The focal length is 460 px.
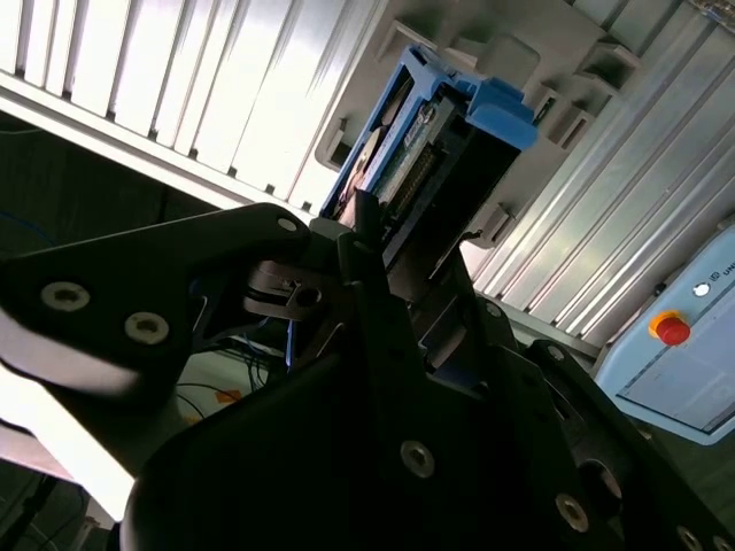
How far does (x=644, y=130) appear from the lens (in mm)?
420

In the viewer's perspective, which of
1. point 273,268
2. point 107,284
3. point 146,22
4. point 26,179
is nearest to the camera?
point 107,284

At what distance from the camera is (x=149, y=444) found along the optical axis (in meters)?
0.068

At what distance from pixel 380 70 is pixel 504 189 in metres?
0.163

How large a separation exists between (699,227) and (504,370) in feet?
1.633

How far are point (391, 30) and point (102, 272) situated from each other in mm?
357

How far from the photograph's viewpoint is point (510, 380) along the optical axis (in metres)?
0.090

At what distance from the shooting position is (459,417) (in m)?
0.081

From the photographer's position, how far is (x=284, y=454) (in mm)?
66

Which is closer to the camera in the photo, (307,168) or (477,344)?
(477,344)

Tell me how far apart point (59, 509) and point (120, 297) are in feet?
7.028

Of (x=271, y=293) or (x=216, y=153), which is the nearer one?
(x=271, y=293)

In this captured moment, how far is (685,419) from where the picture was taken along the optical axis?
56.4 centimetres

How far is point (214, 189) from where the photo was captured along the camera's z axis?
455 mm

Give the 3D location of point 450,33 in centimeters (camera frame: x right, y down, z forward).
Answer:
(7.1, -20.0, 37.7)

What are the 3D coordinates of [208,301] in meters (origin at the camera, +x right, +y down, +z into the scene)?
(-0.034, 0.006, 0.098)

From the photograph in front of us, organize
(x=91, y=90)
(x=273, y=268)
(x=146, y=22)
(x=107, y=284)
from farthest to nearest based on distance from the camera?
(x=91, y=90), (x=146, y=22), (x=273, y=268), (x=107, y=284)

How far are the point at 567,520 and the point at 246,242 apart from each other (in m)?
0.078

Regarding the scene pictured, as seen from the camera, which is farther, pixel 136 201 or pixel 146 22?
pixel 136 201

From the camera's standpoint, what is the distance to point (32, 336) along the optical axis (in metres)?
0.063

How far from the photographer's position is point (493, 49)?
0.260m

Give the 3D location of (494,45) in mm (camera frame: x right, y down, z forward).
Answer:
(74, -131, 260)
